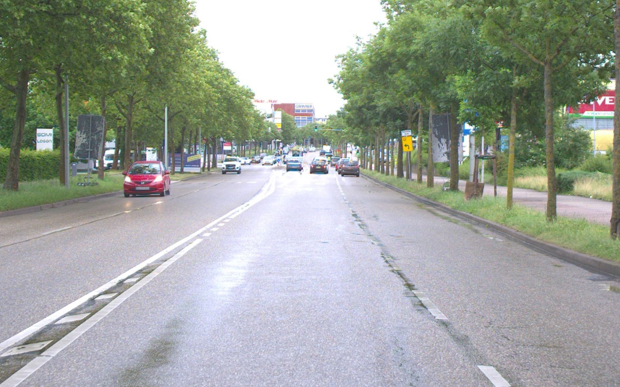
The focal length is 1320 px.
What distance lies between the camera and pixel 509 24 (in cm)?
3137

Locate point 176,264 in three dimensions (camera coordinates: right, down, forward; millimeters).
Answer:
(-1842, 977, 18289)

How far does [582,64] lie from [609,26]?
801 cm

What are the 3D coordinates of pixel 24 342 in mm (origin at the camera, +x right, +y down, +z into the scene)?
(-2308, 1199, 10736)

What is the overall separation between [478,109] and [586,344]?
31124mm

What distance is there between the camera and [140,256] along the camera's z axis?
19794 mm

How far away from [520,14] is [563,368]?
2022cm

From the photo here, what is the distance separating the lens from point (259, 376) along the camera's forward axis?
9275 millimetres

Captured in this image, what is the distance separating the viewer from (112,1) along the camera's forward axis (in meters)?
37.9

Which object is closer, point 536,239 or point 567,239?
point 567,239

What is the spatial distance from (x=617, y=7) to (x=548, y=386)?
2042cm

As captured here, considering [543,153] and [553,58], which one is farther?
[543,153]

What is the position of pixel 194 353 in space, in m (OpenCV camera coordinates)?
(-0.92, 1.27, 10.54)

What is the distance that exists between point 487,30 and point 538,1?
7.58 meters

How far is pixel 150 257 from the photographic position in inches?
793

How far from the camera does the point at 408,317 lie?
1309cm

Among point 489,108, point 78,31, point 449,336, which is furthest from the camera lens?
point 489,108

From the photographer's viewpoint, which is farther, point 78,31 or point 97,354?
point 78,31

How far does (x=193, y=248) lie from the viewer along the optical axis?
21.7 metres

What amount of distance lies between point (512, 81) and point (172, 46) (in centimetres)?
1569

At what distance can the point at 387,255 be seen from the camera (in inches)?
848

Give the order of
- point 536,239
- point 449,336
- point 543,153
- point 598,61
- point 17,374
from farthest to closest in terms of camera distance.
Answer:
1. point 543,153
2. point 598,61
3. point 536,239
4. point 449,336
5. point 17,374

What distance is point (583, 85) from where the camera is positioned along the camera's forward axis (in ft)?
122
